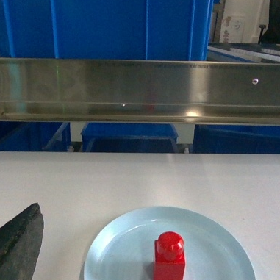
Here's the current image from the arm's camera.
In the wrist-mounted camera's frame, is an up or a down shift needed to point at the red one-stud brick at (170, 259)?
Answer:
down
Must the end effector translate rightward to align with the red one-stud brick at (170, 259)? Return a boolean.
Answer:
true
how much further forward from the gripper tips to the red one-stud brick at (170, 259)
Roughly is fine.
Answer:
0.12 m
